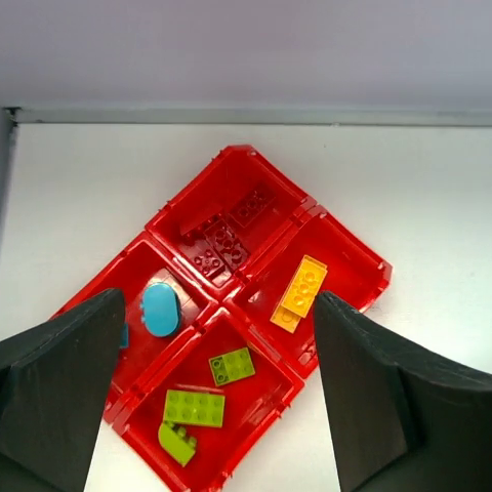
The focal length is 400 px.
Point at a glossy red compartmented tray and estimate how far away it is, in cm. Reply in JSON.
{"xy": [229, 243], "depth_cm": 51.3}
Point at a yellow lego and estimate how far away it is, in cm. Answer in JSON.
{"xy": [301, 291], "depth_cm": 47.5}
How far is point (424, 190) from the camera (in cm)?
55.1
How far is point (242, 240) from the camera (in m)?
0.519
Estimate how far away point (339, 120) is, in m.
0.582
